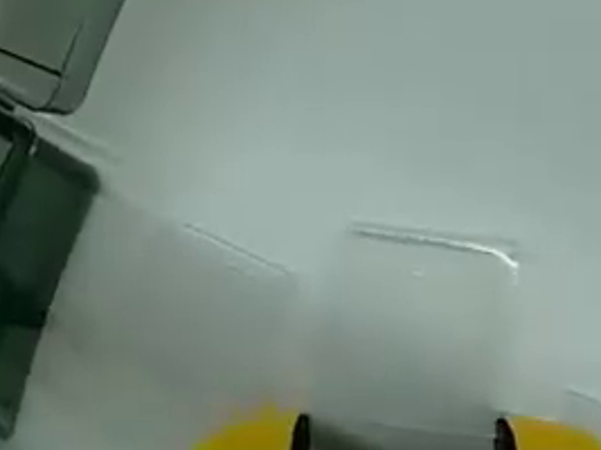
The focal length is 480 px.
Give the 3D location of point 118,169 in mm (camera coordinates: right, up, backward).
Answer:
(-66, 19, -161)

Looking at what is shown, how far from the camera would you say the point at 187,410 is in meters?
0.138

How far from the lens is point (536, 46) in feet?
0.446

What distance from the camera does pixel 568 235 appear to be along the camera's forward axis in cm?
12.2

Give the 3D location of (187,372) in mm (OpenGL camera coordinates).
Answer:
(-36, -45, -140)

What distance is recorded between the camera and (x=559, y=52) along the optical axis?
13.4 cm

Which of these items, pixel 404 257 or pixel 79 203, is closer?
pixel 404 257

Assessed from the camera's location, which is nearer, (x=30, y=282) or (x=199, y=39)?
(x=30, y=282)

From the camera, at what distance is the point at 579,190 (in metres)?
0.124

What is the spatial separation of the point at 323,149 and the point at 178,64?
0.220 ft

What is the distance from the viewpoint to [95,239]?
0.516 feet

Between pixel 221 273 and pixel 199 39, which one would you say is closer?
pixel 221 273

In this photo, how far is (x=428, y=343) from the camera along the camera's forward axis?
0.413 ft

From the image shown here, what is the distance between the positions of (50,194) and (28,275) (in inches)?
1.10

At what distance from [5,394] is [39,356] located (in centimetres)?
2.1

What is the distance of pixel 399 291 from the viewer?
131mm

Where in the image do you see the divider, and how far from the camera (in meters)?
(422, 313), 0.128 meters

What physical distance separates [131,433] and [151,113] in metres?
0.110
